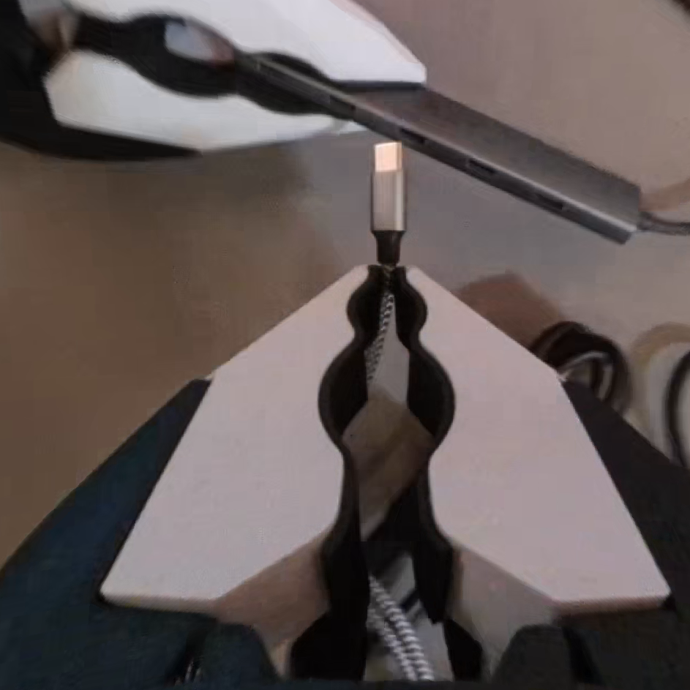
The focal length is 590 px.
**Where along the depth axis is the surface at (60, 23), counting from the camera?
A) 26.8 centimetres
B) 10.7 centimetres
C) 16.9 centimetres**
C)

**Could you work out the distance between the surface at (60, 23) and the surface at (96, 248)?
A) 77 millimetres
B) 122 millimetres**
A)

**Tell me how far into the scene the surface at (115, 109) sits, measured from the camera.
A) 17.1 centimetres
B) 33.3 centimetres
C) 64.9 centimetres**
A)

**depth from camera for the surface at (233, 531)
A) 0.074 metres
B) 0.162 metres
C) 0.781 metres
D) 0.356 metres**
A)

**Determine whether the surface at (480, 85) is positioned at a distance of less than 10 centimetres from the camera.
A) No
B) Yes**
A)

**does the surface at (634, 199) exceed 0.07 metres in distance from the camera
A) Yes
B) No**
A)

